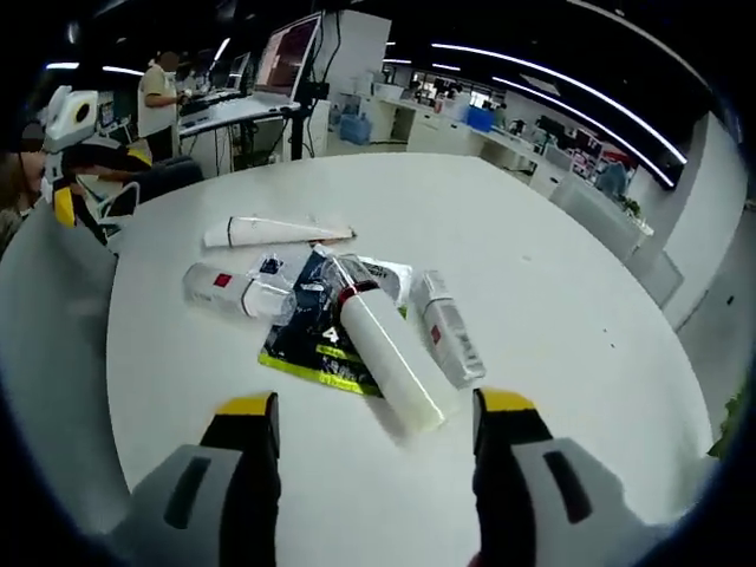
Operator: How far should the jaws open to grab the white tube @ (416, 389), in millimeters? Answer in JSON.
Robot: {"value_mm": 43}
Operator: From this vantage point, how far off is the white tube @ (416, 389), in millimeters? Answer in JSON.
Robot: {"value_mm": 155}
